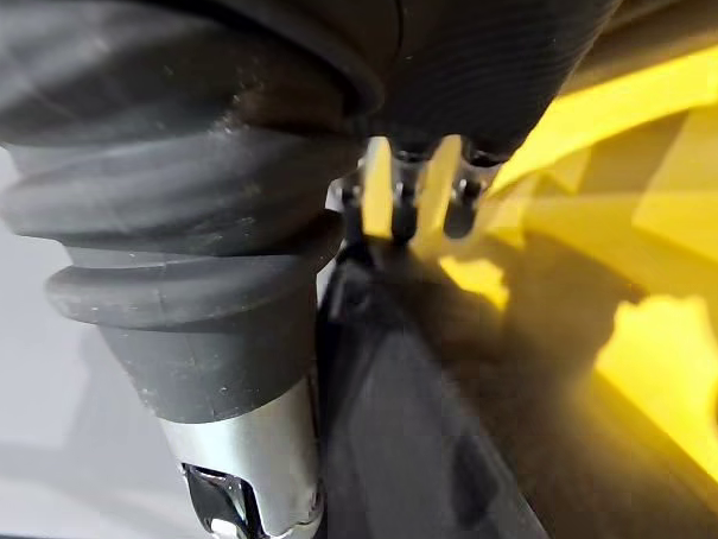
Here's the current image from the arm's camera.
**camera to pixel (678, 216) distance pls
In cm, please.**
approximately 14.0cm

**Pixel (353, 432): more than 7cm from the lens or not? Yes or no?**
yes

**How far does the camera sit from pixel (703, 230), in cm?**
approximately 10.3cm

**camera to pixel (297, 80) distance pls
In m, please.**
approximately 0.049m

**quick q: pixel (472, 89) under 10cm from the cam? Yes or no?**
yes

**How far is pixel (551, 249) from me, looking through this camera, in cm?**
approximately 13.1cm

